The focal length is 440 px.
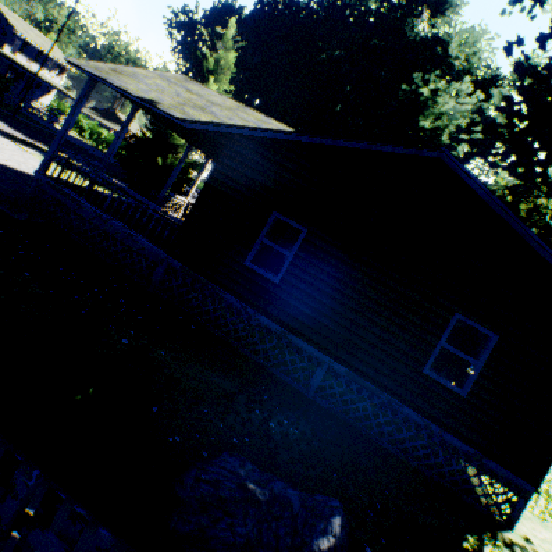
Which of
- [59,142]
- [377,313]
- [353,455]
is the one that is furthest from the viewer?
[59,142]

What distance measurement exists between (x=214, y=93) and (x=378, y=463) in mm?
13699

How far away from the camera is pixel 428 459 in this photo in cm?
1215

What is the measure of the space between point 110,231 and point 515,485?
1170 cm

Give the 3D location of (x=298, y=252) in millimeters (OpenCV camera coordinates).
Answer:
(559, -700, 11413)

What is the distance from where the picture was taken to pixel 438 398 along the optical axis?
35.5 ft

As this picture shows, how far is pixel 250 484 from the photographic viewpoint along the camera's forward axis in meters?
6.22

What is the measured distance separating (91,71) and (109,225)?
4.48m

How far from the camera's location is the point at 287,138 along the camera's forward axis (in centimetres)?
1090

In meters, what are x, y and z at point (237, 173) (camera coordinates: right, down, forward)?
(-1.06, -2.86, 11.72)

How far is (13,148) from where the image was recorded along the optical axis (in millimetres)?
21842

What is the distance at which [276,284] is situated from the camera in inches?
454

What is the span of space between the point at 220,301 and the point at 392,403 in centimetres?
487

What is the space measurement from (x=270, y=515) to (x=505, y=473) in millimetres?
6804

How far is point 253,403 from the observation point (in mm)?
9215

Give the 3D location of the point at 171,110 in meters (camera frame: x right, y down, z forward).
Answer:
(-2.92, -4.67, 11.80)

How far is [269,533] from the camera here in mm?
5876

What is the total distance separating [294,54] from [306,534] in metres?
47.2

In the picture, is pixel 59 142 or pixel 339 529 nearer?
pixel 339 529

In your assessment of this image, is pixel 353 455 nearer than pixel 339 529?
No

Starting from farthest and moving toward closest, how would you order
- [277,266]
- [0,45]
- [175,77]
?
[0,45] > [277,266] > [175,77]

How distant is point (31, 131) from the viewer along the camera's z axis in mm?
34084

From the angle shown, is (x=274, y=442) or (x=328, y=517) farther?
(x=274, y=442)
